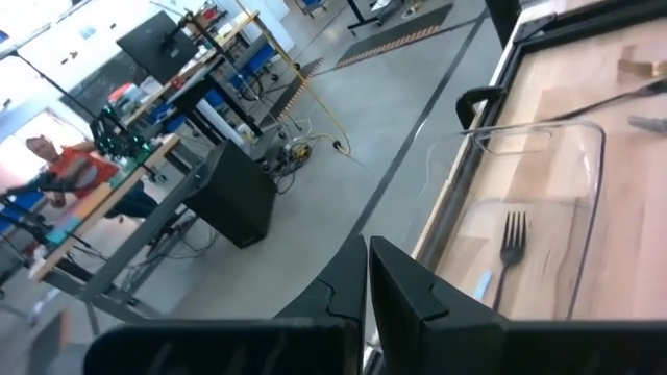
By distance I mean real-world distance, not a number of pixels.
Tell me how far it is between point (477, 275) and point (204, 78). 3.11 m
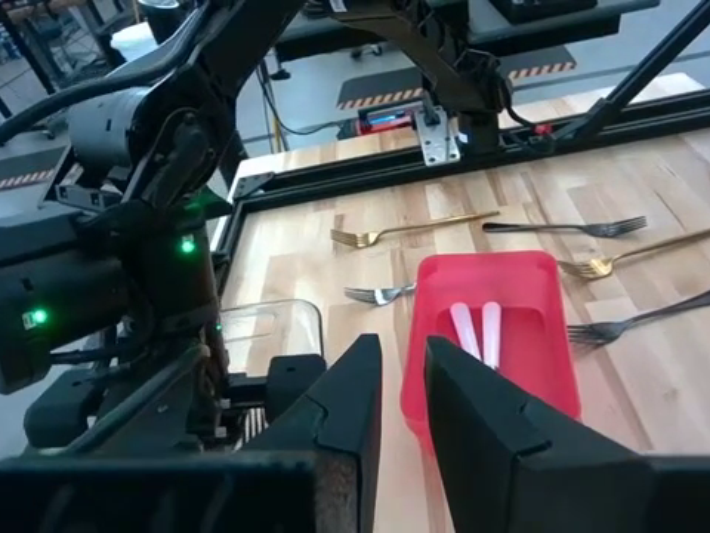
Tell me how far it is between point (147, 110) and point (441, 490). 0.33 m
